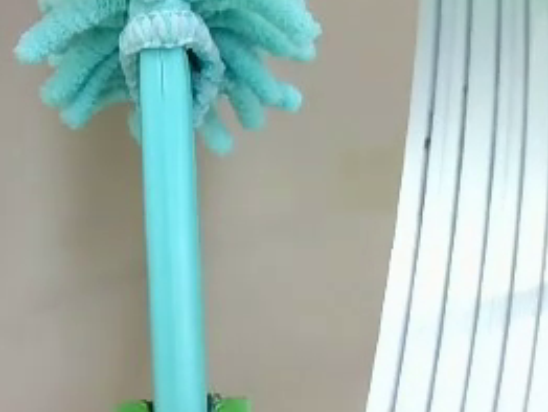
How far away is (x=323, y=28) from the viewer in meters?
0.453

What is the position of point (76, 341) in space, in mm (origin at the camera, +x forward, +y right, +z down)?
(384, -102, 71)

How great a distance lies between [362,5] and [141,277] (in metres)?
0.216

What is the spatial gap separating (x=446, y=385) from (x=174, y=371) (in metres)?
0.495

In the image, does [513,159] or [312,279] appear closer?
[312,279]

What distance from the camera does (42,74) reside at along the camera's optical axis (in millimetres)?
405

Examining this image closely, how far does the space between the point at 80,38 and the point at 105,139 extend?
27.4 centimetres

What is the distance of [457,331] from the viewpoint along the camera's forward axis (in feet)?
1.956

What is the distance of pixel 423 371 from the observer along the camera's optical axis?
1.912 ft

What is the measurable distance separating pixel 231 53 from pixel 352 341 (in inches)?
11.58

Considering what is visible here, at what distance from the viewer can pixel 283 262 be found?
1.377ft

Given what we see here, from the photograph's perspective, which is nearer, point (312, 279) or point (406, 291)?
point (312, 279)

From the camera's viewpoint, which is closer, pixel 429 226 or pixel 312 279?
pixel 312 279

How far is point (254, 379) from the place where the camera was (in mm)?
404

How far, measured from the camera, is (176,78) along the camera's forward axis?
0.430 feet

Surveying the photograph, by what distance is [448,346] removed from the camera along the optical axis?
59.2 cm

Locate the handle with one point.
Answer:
[172,256]

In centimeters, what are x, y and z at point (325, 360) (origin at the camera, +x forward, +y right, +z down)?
(41.6, 3.0, 8.5)
